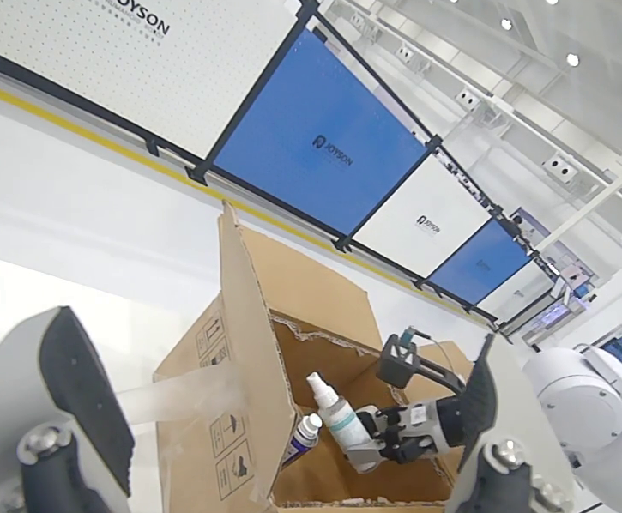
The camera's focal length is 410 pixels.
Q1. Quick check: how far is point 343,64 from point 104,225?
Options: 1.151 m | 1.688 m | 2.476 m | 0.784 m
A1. 1.688 m

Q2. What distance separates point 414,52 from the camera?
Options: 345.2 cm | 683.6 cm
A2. 683.6 cm

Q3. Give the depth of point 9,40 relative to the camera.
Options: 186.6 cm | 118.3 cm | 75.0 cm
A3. 186.6 cm

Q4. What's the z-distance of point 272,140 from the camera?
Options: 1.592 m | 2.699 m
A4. 2.699 m

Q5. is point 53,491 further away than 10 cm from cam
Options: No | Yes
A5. No

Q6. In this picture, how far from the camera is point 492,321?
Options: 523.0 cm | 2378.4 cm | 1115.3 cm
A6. 523.0 cm

